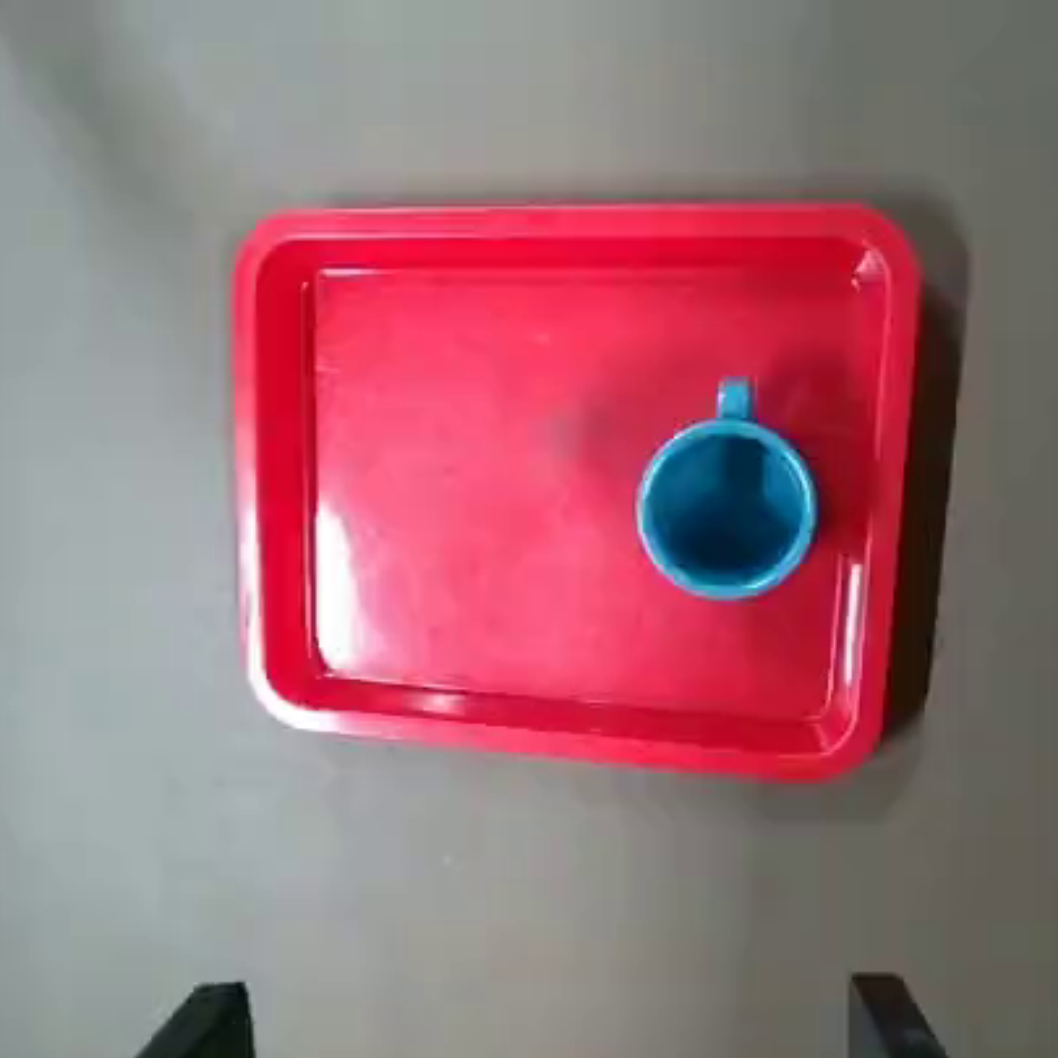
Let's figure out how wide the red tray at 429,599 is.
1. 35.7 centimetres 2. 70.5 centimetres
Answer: 1. 35.7 centimetres
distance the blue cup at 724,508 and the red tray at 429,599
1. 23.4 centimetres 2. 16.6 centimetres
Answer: 2. 16.6 centimetres
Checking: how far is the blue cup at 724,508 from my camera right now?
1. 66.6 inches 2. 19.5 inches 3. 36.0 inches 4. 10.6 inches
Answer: 2. 19.5 inches
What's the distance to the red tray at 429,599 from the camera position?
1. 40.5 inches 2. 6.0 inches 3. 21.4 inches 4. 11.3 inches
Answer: 3. 21.4 inches
